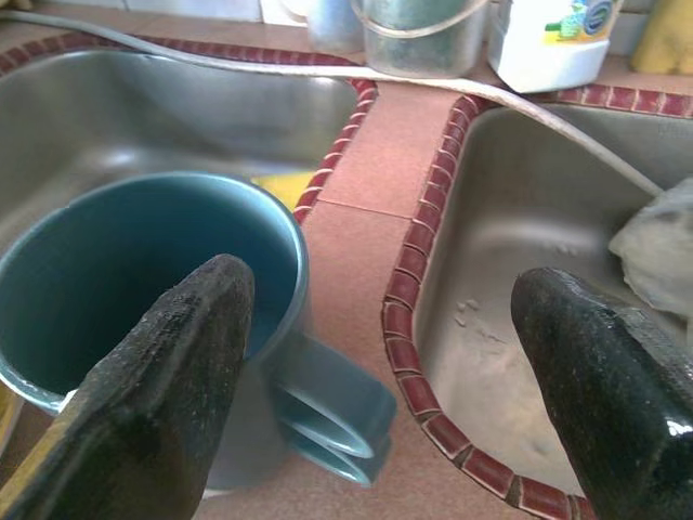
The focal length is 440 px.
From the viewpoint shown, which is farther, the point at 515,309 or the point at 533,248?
the point at 533,248

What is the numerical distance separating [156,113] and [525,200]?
43.5 centimetres

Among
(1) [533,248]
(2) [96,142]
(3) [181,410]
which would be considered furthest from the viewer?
(2) [96,142]

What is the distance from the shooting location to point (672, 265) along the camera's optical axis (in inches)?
13.82

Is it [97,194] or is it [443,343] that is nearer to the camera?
[97,194]

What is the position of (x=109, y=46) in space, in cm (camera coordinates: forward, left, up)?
(48.8, 26.8, 23.5)

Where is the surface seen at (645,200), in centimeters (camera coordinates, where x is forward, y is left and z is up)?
(38.4, -26.7, 4.7)

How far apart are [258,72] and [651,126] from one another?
354mm

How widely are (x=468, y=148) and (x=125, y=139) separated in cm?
43.7

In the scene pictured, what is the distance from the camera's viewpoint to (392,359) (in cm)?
20.2

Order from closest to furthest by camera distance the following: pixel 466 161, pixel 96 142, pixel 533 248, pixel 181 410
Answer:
pixel 181 410
pixel 466 161
pixel 533 248
pixel 96 142

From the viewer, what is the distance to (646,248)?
0.363 metres

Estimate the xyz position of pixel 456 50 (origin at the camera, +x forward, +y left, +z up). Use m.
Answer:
(0.344, -0.088, 0.162)

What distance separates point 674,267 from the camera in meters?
0.350

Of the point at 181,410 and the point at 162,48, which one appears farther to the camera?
the point at 162,48

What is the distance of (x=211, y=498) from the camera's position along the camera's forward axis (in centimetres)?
16.5

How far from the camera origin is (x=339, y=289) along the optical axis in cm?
23.0

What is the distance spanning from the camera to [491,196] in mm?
438

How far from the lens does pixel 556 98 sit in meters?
0.364

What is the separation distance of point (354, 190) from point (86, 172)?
42.9 cm

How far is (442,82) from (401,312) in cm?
22.8

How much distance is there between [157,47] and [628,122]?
1.522 ft

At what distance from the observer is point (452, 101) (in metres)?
0.355
